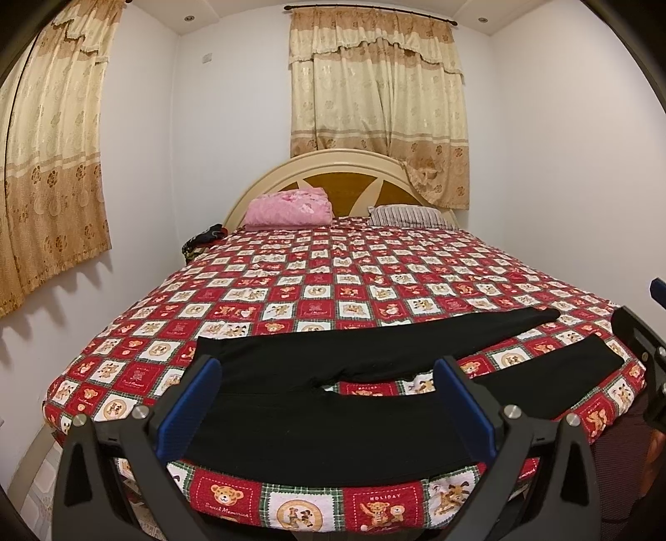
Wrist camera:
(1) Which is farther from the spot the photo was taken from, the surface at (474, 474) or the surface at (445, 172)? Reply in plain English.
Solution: The surface at (445, 172).
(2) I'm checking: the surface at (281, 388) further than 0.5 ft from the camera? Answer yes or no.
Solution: Yes
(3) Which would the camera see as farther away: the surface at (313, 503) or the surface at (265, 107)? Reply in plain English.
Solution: Farther: the surface at (265, 107)
